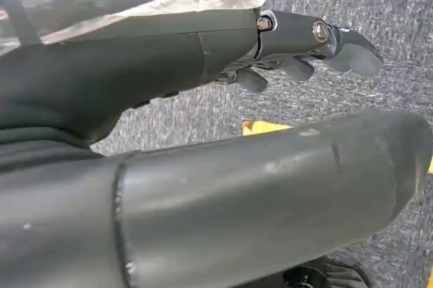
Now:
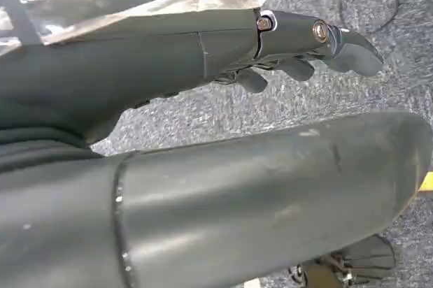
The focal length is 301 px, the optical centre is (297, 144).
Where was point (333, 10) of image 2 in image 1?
out of view
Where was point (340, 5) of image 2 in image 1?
out of view
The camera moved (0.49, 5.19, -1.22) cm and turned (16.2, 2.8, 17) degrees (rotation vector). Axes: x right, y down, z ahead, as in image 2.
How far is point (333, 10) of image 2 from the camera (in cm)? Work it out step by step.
In image 1: out of view, so can't triangulate
Estimated depth: about 65.8 cm
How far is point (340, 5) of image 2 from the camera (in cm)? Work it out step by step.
In image 1: out of view, so can't triangulate
Estimated depth: about 65.3 cm
